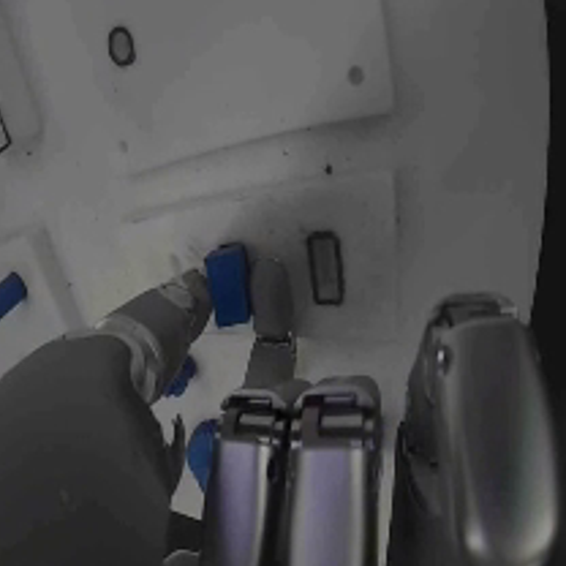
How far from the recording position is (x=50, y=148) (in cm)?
15.4

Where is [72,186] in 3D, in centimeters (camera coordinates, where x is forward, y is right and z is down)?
(16.0, -10.2, -4.2)

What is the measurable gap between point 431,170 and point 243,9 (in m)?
0.071

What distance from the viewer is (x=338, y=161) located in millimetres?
126

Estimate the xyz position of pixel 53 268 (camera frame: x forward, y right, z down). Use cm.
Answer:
(18.1, -12.9, -1.0)

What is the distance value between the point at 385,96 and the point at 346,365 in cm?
8.9

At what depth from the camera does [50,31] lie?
0.127 metres

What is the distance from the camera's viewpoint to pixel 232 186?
0.458ft

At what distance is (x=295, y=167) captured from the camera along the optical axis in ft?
0.428

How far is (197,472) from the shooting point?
19.8 cm

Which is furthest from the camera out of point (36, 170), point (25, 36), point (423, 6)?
point (36, 170)

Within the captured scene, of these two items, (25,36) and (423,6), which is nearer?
(423,6)

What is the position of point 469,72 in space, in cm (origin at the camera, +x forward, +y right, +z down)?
(10.2, 5.9, -5.2)

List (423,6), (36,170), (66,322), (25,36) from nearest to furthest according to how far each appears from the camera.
(423,6) < (25,36) < (36,170) < (66,322)

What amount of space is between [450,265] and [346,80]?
0.062 metres

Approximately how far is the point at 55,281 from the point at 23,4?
122 mm

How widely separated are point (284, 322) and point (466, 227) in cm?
6.9

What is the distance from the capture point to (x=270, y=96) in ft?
0.376

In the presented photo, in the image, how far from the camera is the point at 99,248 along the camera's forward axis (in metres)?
0.172

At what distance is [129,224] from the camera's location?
0.489ft

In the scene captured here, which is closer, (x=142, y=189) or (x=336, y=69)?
(x=336, y=69)

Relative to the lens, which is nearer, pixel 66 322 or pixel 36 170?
pixel 36 170

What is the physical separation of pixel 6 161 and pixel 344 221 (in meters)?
0.181
